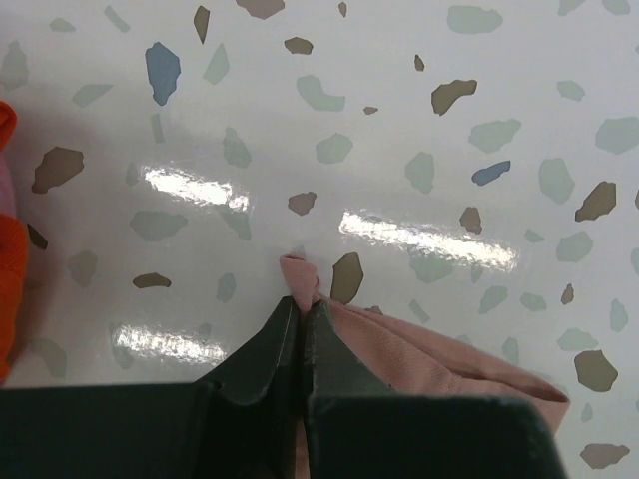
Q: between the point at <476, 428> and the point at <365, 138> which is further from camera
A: That would be the point at <365, 138>.
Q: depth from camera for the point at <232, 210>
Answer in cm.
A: Roughly 14.8 centimetres from the viewpoint.
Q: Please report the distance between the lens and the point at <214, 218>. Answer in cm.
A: Its depth is about 14.7 centimetres.
